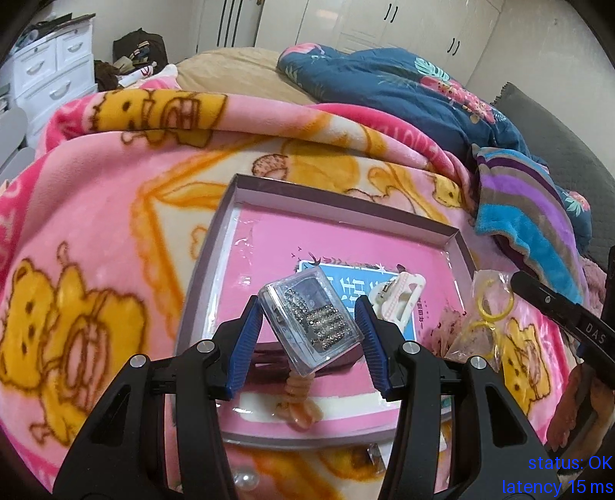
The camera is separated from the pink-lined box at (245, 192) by 24.2 centimeters.
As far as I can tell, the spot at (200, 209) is 23.5 centimeters from the camera.
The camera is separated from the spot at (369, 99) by 44.7 centimeters.
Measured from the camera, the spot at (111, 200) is 20.2 centimeters away.
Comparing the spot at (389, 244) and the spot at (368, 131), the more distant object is the spot at (368, 131).
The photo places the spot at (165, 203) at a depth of 22.4 centimeters.
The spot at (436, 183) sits 39.4 centimeters from the camera.
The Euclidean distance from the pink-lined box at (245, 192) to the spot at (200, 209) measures 5.3 centimeters.
